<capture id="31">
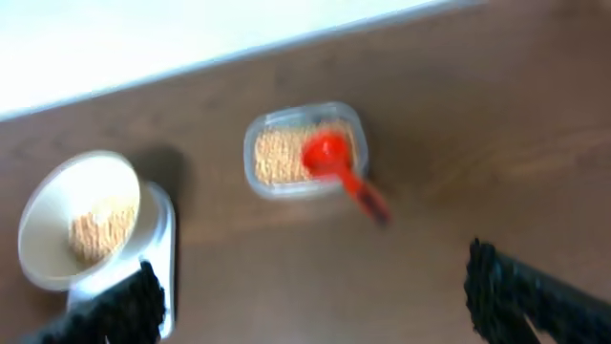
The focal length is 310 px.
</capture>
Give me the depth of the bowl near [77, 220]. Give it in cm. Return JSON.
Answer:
{"result_cm": 44.7}
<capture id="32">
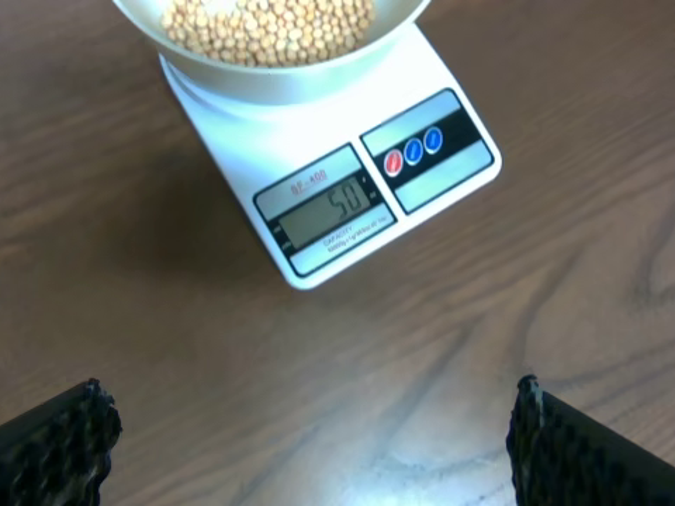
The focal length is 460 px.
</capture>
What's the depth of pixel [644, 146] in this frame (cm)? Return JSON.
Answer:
{"result_cm": 31.7}
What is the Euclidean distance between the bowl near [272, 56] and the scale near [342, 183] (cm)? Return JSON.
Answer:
{"result_cm": 8.0}
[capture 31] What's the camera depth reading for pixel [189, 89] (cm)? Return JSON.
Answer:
{"result_cm": 58.4}
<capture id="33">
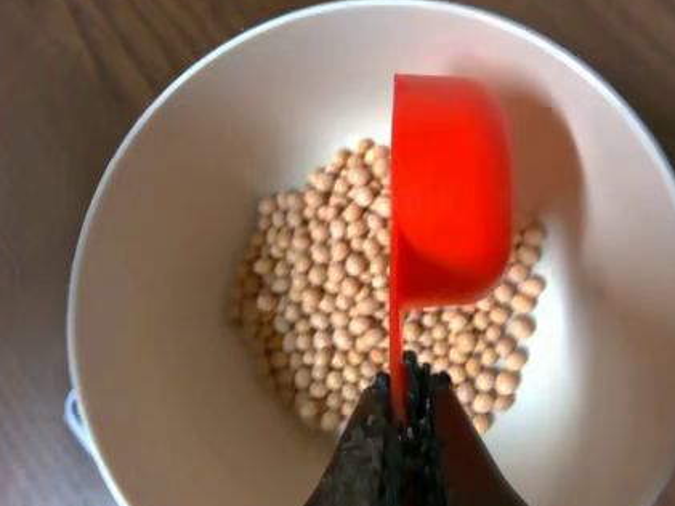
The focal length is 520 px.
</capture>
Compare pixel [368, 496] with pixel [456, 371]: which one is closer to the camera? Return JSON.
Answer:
{"result": "pixel [368, 496]"}
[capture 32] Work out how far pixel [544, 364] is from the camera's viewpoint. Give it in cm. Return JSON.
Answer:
{"result_cm": 28.1}
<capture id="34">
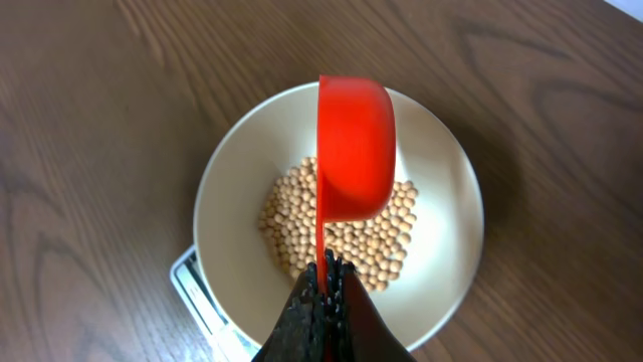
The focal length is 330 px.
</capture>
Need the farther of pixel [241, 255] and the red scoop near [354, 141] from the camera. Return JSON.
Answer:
{"result": "pixel [241, 255]"}
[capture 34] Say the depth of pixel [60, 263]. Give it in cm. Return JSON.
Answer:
{"result_cm": 33.0}
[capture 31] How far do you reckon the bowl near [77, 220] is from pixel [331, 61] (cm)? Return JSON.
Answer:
{"result_cm": 47.6}
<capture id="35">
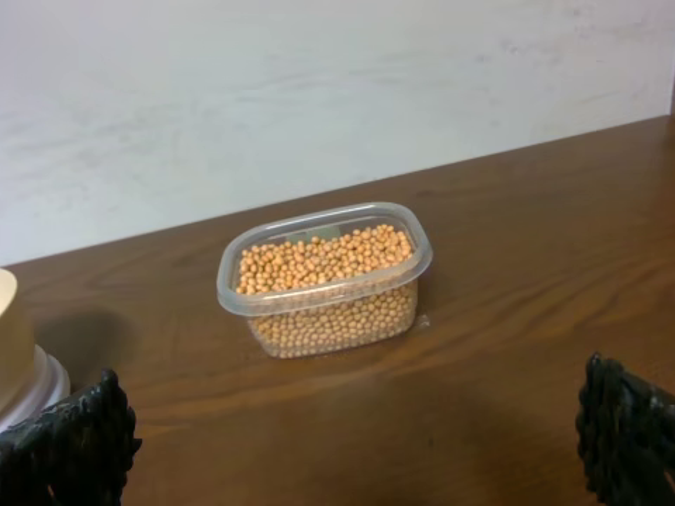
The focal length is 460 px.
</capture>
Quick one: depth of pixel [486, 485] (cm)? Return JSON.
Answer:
{"result_cm": 24.5}
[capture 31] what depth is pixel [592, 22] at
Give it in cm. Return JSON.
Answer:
{"result_cm": 50.0}
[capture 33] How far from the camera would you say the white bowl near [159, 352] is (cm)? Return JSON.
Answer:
{"result_cm": 17.3}
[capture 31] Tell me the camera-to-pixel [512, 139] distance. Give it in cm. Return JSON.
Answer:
{"result_cm": 44.2}
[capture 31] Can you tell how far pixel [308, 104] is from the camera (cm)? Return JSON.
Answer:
{"result_cm": 52.3}
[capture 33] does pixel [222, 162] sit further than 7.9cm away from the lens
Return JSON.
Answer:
{"result": true}
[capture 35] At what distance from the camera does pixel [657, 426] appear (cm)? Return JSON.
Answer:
{"result_cm": 7.0}
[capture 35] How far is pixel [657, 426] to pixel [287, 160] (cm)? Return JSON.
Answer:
{"result_cm": 55.8}
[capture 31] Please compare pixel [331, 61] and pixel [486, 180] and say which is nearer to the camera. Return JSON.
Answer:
{"result": "pixel [486, 180]"}
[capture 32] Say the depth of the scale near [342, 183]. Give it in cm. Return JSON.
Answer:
{"result_cm": 27.0}
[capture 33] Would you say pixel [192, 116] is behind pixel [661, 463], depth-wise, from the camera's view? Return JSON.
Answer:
{"result": true}
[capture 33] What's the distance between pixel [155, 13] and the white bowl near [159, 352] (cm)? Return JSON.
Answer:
{"result_cm": 19.5}
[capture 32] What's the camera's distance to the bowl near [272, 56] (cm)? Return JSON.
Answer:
{"result_cm": 24.8}
